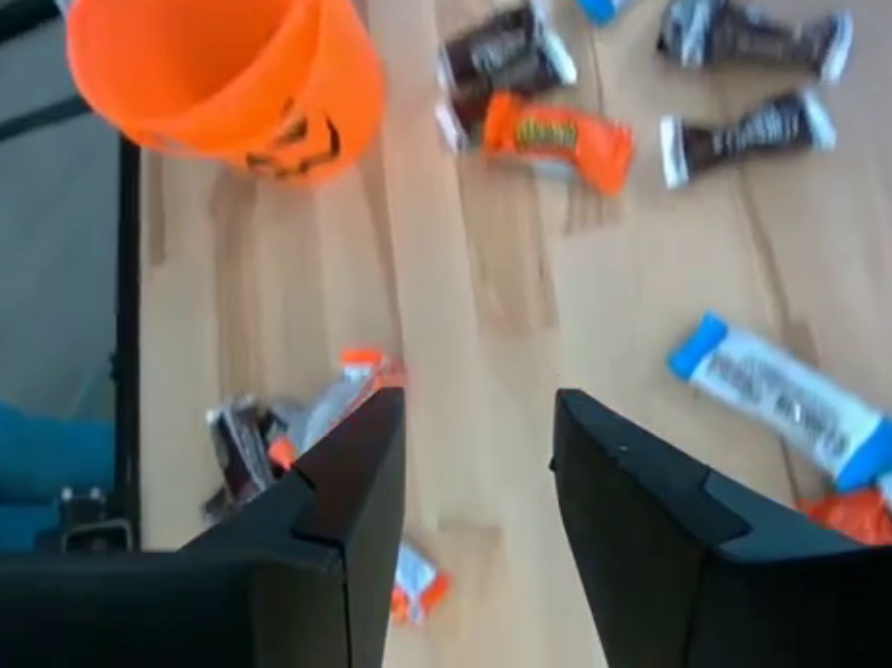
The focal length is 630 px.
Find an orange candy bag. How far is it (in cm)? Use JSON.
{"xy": [534, 129], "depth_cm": 32.6}
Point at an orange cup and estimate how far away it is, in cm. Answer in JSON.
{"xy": [226, 64], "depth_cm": 40.8}
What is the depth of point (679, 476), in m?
0.07
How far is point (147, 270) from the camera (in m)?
0.43
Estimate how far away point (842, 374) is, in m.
0.27
